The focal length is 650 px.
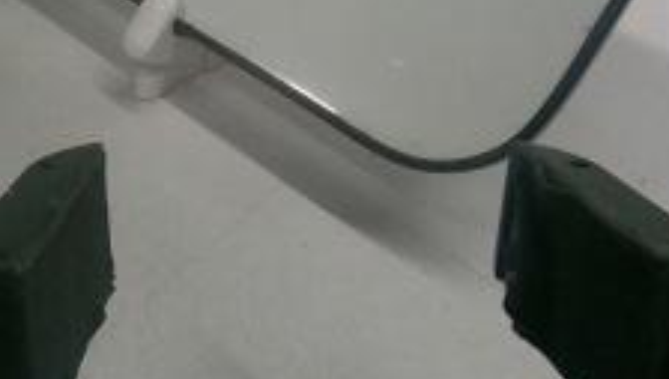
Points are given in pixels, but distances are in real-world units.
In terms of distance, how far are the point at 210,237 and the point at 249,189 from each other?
2.1 centimetres

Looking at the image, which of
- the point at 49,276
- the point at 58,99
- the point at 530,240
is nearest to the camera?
the point at 49,276

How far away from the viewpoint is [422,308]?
0.176 meters

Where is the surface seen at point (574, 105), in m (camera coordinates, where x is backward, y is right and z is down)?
(-0.241, 0.084, -0.030)

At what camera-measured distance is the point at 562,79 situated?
6.31 inches

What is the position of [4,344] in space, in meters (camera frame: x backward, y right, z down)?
(-0.066, -0.035, 0.017)

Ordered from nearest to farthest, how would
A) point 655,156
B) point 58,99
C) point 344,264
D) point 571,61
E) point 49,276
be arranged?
point 49,276
point 571,61
point 344,264
point 58,99
point 655,156

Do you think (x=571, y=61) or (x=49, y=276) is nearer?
(x=49, y=276)

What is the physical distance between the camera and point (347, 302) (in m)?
0.173

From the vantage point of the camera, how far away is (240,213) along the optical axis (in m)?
0.185

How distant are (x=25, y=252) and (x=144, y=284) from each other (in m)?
0.101

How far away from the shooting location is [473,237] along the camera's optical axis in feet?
0.638

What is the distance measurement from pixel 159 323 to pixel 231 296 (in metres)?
0.019

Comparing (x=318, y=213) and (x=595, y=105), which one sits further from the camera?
(x=595, y=105)

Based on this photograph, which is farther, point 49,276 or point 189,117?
point 189,117

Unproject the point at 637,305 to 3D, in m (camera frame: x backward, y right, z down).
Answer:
(-0.077, 0.033, 0.013)

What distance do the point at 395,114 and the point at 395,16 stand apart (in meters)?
0.026

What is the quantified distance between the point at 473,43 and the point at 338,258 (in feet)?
0.218

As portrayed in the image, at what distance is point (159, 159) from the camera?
0.193m

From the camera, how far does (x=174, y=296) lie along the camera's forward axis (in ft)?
0.539

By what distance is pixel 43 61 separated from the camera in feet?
0.700

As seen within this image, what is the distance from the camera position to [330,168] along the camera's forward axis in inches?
7.97
